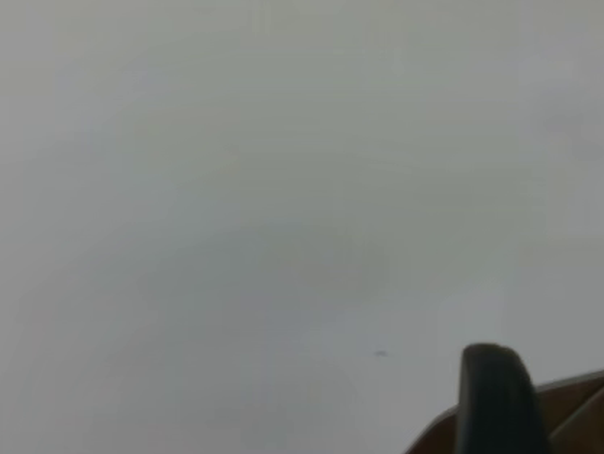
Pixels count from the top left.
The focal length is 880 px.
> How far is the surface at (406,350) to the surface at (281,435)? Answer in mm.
approx 79 mm
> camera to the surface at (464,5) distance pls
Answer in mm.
Roughly 566 mm from the viewpoint.
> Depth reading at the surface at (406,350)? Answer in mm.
The surface at (406,350) sits about 472 mm away.
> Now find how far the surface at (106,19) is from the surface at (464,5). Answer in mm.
About 229 mm, straight-line.
